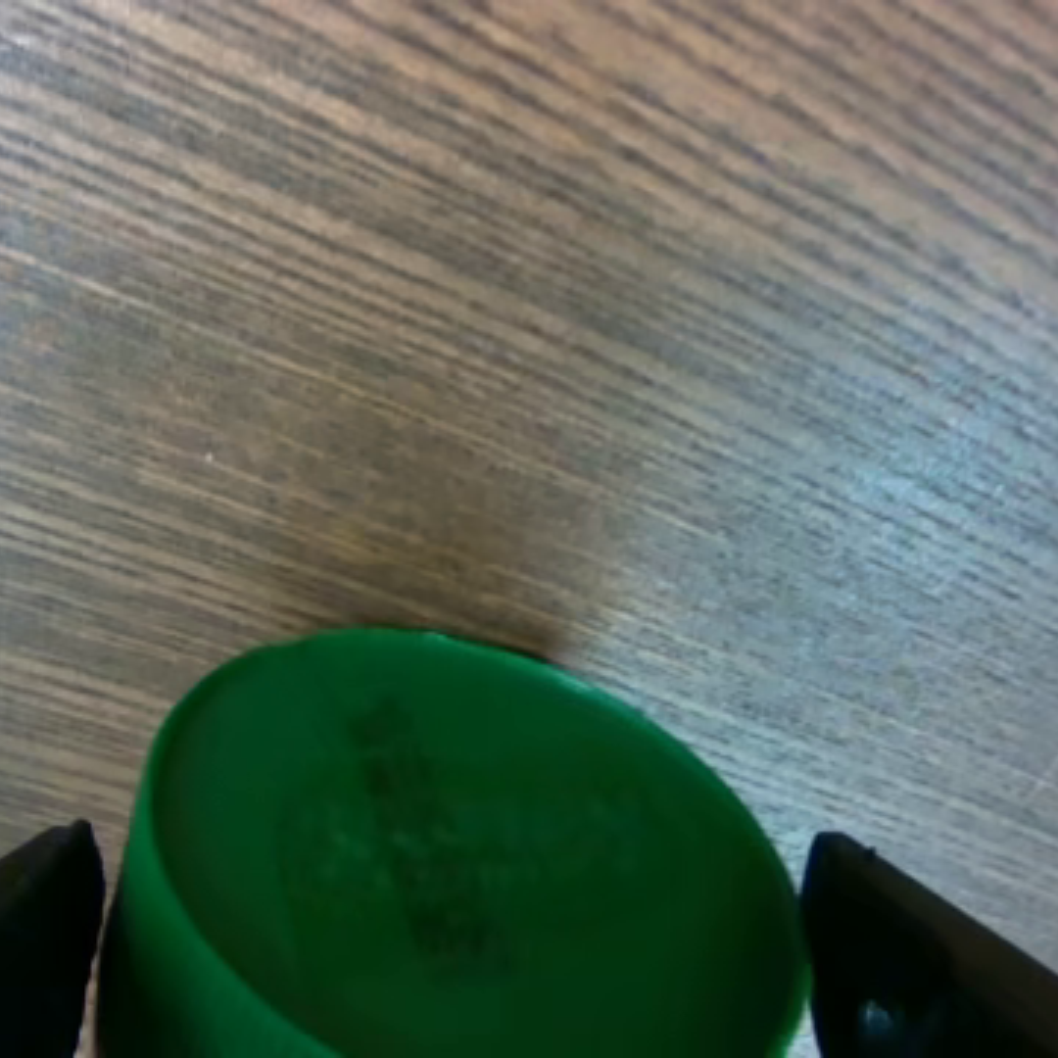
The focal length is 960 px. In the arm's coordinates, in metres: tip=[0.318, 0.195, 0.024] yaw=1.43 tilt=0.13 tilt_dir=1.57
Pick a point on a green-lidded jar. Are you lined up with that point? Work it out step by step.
Green-lidded jar: pixel (448, 868)
Where the gripper would land: (447, 876)
Error right in the image ~ -0.001 m
Error up in the image ~ 0.005 m
Image right, in the arm's axes = (cos(yaw), sin(yaw)) = (cos(1.43), sin(1.43)) = (0.140, 0.990)
Image up, in the arm's axes = (-sin(yaw), cos(yaw)) = (-0.990, 0.140)
Move = error right * image right + error up * image up = -0.001 * (0.140, 0.990) + 0.005 * (-0.990, 0.140) = (-0.005, 0.000) m
Target = tip + move = (0.318, 0.195) + (-0.005, 0.000) = (0.313, 0.195) m
Distance to move = sqrt((-0.005)**2 + 0.000**2) = 0.005 m
Lined up (within 0.02 m)? 0.005 < 0.02, so yes
